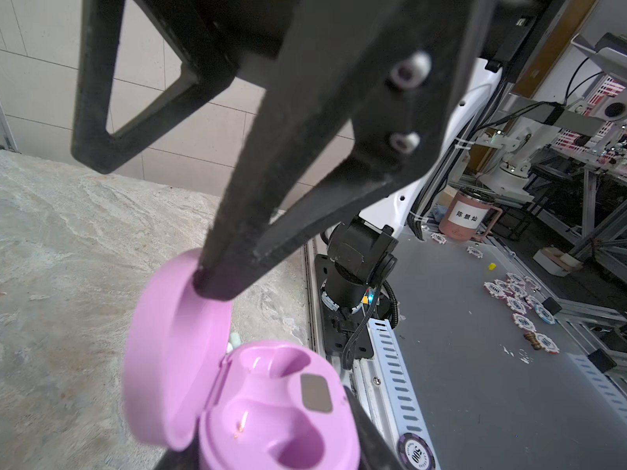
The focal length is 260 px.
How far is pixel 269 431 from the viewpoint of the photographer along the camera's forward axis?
0.196 ft

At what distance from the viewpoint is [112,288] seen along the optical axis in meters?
0.326

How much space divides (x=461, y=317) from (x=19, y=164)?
910 millimetres

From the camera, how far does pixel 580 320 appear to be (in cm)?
61.8

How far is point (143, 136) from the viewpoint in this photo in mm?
116

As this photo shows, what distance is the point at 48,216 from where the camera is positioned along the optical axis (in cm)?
38.7

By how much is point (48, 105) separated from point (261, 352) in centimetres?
77.0

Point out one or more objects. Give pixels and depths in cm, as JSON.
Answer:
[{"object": "lilac case", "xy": [263, 411], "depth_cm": 6.1}]

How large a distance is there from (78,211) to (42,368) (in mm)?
286

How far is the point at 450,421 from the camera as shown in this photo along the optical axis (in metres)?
0.342

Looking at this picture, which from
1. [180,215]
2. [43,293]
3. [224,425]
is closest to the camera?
[224,425]

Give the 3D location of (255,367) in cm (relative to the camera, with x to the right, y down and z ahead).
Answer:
(-1.8, 3.7, 7.5)

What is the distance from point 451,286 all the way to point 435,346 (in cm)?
18.3

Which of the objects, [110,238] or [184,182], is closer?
[110,238]

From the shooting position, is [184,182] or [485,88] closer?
[485,88]

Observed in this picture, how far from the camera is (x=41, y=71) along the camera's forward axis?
0.478 meters

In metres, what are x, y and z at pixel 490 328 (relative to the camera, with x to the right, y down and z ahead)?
(0.311, 0.159, 0.511)

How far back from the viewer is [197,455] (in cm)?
5.7
